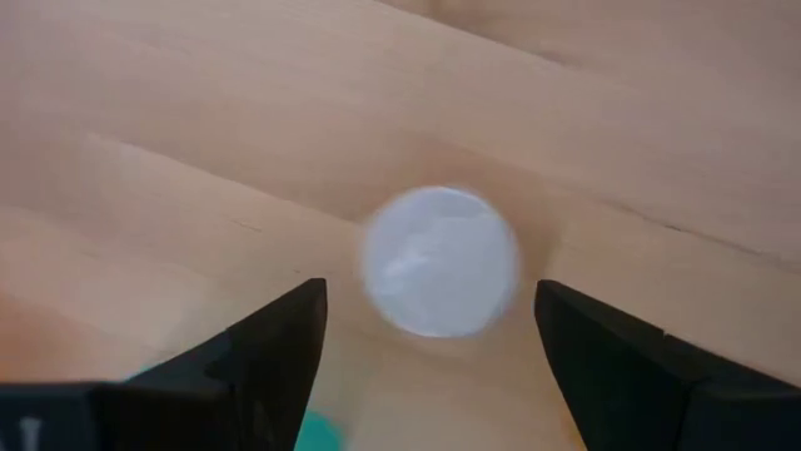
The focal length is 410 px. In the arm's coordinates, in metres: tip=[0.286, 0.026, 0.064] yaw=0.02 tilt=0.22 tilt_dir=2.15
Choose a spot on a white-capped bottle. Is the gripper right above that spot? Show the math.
White-capped bottle: pixel (439, 261)
Spot straight below the gripper: (439, 278)
Error right in the picture: about 0.000 m
Error up in the picture: about 0.005 m
Picture right, in the arm's axes = (cos(yaw), sin(yaw)) = (cos(0.02), sin(0.02)) = (1.000, 0.020)
Picture up, in the arm's axes = (-sin(yaw), cos(yaw)) = (-0.020, 1.000)
Move = error right * picture right + error up * picture up = 0.000 * (1.000, 0.020) + 0.005 * (-0.020, 1.000) = (0.000, 0.005) m
New position = tip + move = (0.286, 0.026) + (0.000, 0.005) = (0.286, 0.031) m
Distance to move = sqrt(0.000^2 + 0.005^2) = 0.005 m
Lined up (within 0.02 m)? 0.005 < 0.02, so yes
